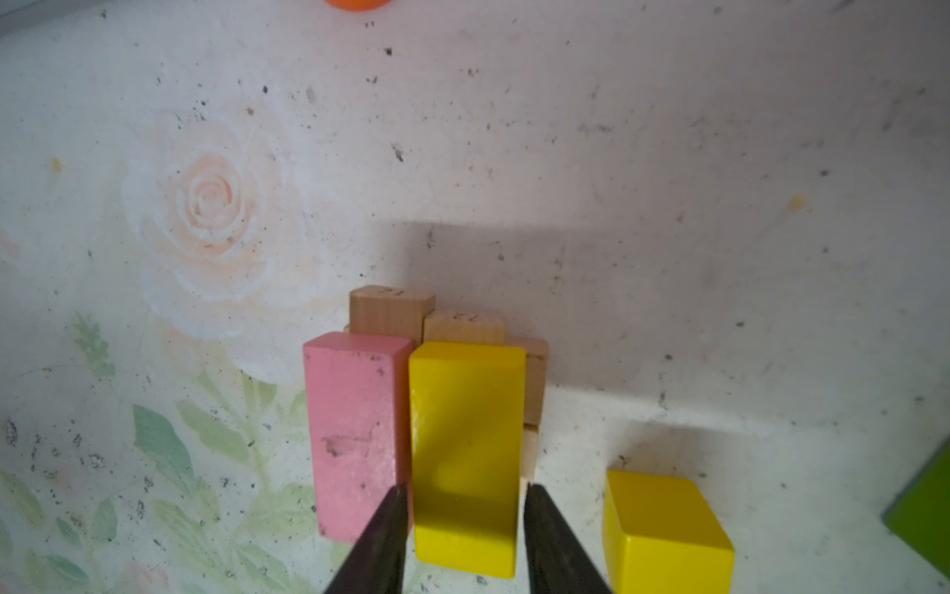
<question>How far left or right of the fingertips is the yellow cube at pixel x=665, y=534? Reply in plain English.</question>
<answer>For the yellow cube at pixel x=665, y=534: 6.1 cm to the right.</answer>
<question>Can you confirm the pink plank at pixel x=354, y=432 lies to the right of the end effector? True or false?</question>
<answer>false</answer>
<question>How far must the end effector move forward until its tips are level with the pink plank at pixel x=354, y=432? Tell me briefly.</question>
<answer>About 1.1 cm.</answer>
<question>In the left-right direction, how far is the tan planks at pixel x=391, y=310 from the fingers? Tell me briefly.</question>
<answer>2.2 cm to the left or so.</answer>
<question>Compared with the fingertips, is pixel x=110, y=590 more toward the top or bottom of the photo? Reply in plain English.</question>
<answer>Pixel x=110, y=590 is nearer the bottom of the photo than the fingertips.</answer>
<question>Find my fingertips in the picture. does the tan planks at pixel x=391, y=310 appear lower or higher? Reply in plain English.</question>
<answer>The tan planks at pixel x=391, y=310 is higher in the picture.</answer>
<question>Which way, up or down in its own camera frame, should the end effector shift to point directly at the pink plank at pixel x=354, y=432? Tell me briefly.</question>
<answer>Up, in the camera frame.</answer>
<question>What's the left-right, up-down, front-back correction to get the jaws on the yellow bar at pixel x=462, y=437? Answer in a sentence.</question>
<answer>Travel 0.0 cm to the right, 2.0 cm up and 0.4 cm forward.</answer>
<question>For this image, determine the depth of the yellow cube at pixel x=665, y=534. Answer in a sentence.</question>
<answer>The camera is 9.9 cm from the yellow cube at pixel x=665, y=534.</answer>
